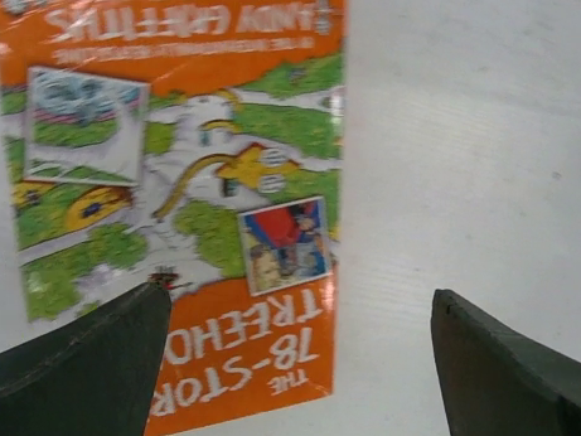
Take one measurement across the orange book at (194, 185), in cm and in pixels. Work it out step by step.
Real size ≈ 12.8 cm
Opposite edges: (11, 180), (338, 190)
Size in the image = √((338 - 11)² + (190 - 180)²) = 327 px
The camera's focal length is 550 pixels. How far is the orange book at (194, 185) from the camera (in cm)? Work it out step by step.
Depth = focal length · real size / size in the image = 550 · 12.8 / 327 = 21.5 cm
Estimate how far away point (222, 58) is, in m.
0.21
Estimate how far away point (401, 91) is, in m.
0.27
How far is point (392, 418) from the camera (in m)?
0.33
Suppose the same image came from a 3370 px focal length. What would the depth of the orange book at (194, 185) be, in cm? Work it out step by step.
Depth = focal length · real size / size in the image = 3370 · 12.8 / 327 = 131.9 cm
